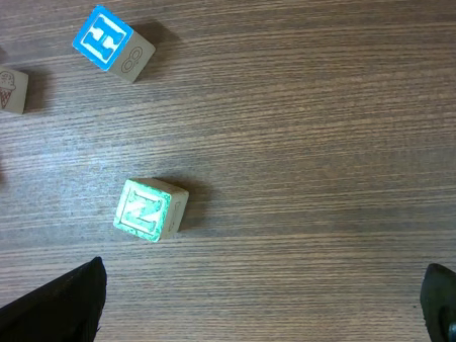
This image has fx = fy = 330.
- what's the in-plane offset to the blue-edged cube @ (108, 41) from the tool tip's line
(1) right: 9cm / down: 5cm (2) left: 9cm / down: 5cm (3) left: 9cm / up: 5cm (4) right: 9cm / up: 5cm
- (3)
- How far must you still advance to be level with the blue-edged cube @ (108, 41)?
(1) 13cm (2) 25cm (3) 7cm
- (1)
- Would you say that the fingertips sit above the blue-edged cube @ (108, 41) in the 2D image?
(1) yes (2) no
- (2)
